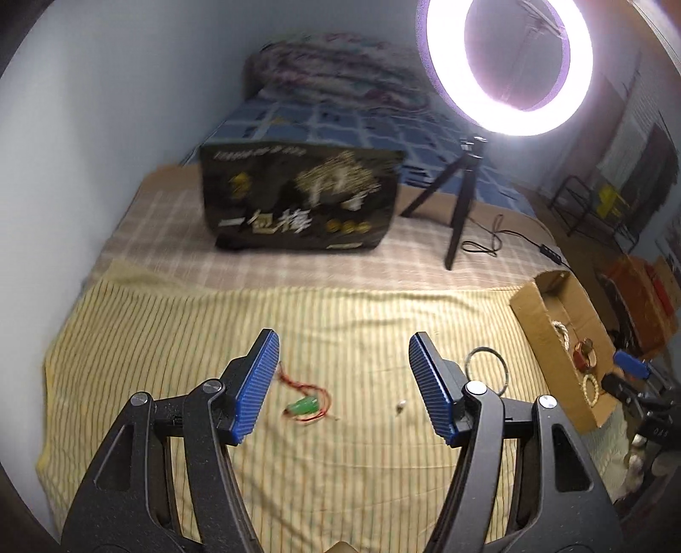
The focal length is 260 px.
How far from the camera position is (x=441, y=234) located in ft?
1.430

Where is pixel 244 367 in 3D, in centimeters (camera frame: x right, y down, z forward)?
(-3.5, 3.6, 8.6)

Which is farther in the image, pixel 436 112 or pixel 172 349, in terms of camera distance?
pixel 436 112

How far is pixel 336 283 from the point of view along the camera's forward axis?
1.054ft

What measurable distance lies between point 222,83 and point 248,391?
34.02 inches

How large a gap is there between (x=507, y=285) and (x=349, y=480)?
1.243ft

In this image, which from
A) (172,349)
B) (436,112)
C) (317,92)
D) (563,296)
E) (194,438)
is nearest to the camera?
(194,438)

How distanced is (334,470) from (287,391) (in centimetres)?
9.0

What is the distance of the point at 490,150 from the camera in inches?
59.77

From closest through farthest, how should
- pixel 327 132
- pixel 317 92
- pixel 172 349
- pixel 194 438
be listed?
pixel 194 438 → pixel 172 349 → pixel 327 132 → pixel 317 92

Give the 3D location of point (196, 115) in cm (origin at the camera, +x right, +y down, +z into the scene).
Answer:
(-37.0, -39.0, 51.5)

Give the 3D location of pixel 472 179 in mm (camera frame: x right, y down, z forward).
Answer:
(186, -125, 323)

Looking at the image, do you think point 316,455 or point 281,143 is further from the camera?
point 281,143

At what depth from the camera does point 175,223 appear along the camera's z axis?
1.103 feet

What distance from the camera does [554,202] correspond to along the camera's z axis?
1.505 meters

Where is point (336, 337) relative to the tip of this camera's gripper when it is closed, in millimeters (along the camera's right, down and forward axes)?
(-5, 40, 144)

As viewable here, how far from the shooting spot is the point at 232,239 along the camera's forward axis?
0.312 metres

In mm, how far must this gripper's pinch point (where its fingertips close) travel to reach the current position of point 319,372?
137

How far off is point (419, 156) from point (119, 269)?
2.494 ft

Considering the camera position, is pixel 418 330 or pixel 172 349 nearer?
pixel 172 349

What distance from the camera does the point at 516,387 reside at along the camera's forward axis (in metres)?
0.260

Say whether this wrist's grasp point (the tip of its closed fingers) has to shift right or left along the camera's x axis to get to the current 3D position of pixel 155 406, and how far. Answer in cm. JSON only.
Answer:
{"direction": "left", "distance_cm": 6.2}

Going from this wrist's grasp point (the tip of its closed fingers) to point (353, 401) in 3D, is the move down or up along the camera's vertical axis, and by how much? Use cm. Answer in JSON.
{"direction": "down", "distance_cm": 9.6}

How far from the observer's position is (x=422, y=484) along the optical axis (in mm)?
181

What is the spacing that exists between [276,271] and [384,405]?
7.83 inches

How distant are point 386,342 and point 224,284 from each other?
199 mm

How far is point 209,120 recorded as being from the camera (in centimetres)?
59.7
